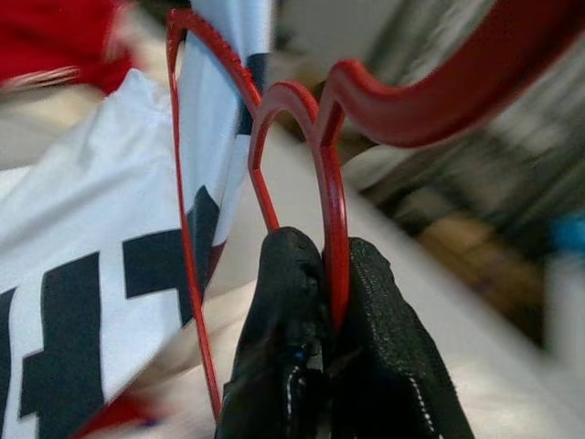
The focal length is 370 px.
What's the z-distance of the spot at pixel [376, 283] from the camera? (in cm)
About 6.9 centimeters
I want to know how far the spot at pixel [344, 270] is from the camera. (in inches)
About 2.7 inches
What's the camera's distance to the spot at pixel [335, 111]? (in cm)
About 6.7 centimeters
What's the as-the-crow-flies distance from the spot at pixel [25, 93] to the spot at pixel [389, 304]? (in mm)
About 532 millimeters
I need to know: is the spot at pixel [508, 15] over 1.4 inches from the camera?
Yes
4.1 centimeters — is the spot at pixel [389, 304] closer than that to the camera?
No
